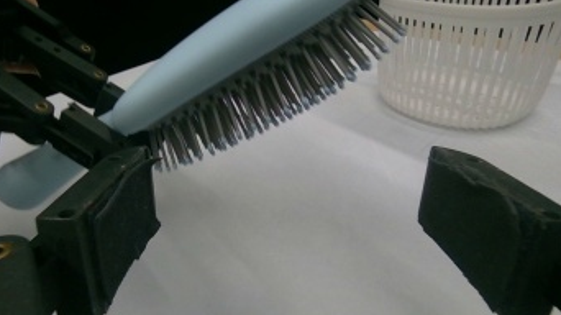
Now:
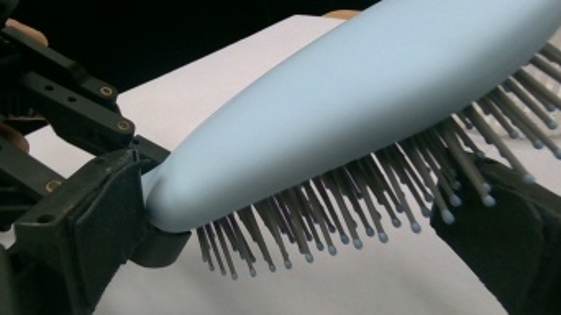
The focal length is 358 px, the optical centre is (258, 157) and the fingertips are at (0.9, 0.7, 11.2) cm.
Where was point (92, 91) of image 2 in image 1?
[74, 46]
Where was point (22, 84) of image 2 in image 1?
[16, 33]
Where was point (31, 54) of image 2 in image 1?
[25, 12]
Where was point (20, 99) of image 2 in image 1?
[13, 45]
